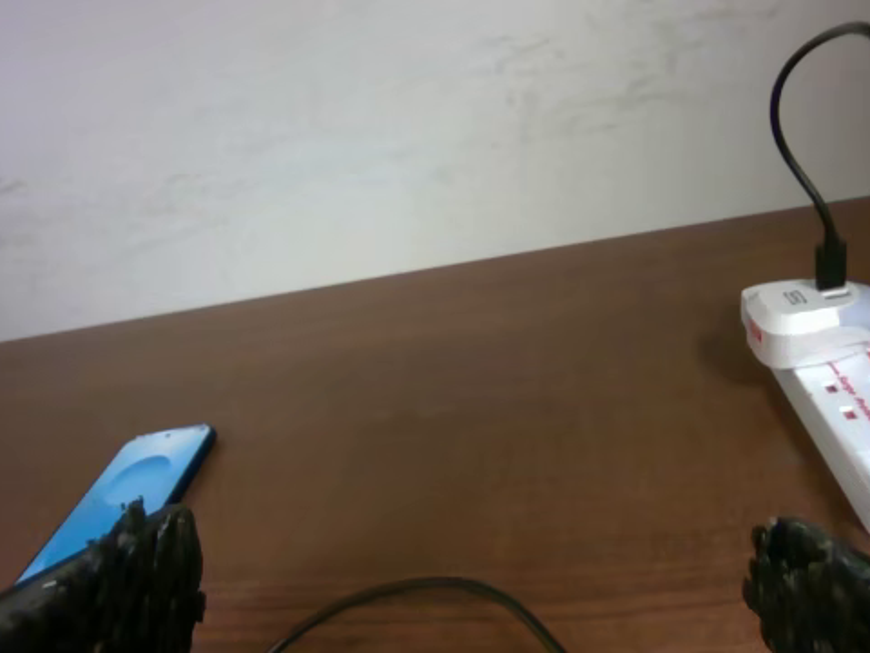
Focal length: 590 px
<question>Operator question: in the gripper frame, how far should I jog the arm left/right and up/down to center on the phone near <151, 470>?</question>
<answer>23.4cm to the left / 19.0cm down.</answer>
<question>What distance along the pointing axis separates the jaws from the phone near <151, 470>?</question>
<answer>Approximately 25.4cm.</answer>
